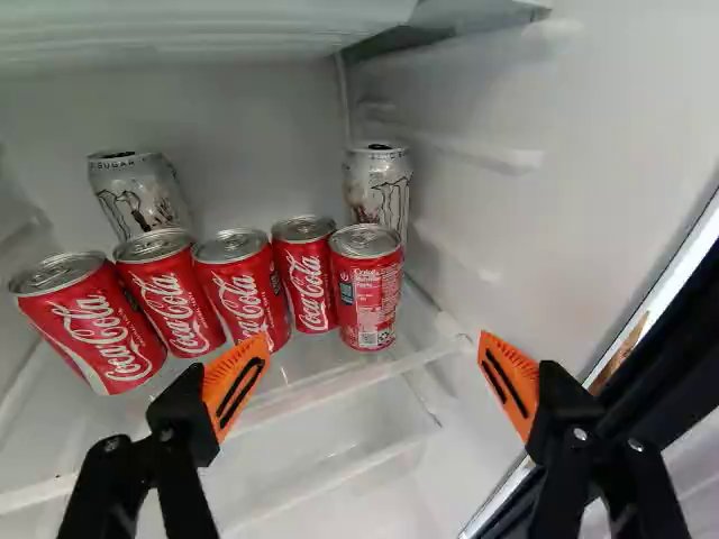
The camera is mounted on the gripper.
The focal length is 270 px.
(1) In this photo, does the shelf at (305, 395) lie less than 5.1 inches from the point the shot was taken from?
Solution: Nope.
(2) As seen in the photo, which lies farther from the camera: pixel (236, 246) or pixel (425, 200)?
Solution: That's pixel (425, 200).
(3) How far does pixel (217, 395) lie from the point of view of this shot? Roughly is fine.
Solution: Roughly 5 inches.
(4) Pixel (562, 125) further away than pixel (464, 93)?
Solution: Nope.
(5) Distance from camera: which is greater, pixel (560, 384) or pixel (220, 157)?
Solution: It's pixel (220, 157).
